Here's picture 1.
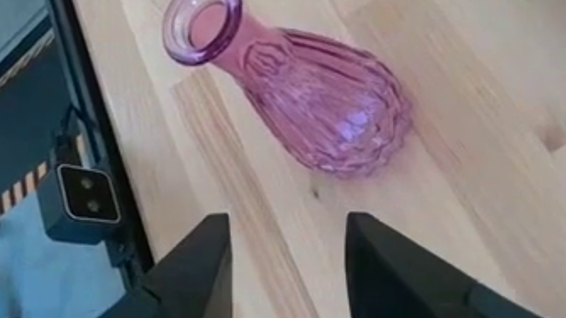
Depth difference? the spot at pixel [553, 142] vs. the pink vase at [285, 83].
3.5 cm
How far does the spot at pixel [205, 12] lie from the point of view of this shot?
19.5 cm
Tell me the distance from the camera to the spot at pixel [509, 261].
26.6 cm
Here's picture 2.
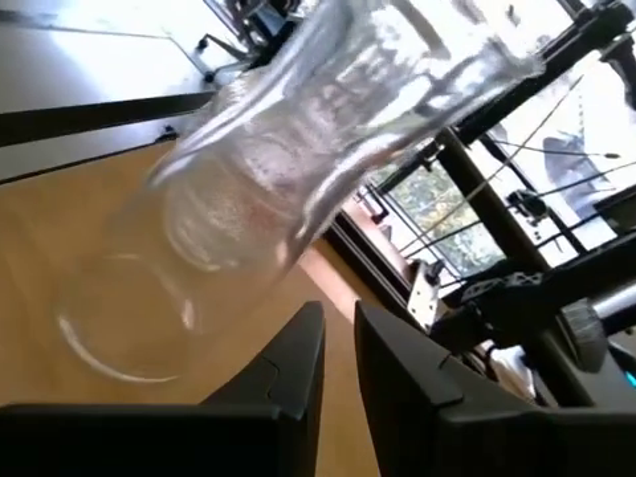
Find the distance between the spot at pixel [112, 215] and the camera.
17.3 cm
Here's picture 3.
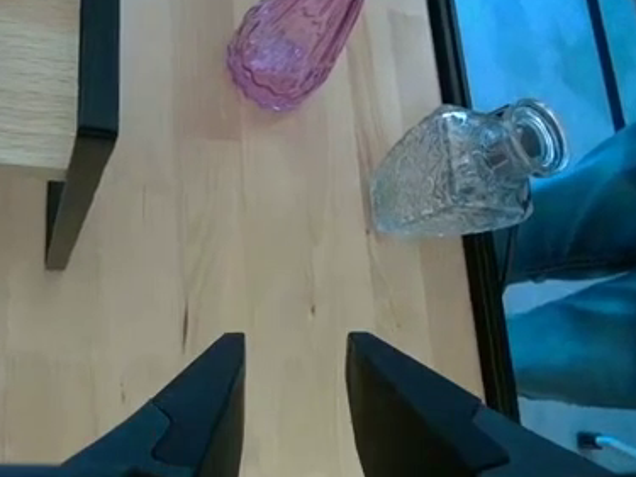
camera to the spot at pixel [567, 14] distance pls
234.8 cm
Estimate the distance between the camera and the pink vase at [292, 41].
34.7 cm
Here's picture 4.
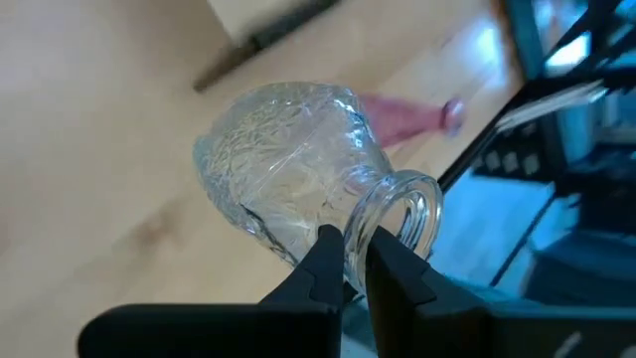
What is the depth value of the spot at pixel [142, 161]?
29.7 cm
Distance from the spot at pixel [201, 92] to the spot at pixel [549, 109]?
58.5 cm
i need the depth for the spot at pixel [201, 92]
31.7 cm
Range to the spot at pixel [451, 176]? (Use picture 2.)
102.1 cm
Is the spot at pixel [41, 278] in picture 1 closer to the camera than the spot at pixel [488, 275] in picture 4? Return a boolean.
true
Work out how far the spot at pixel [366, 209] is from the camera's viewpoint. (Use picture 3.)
41.1 cm
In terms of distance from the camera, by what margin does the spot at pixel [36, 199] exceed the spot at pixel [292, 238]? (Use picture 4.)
13.7 cm
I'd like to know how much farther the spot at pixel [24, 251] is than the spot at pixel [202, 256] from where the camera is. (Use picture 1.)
156.4 cm
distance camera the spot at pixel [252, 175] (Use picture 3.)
36.6 cm
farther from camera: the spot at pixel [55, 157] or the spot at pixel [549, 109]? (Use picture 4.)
the spot at pixel [549, 109]
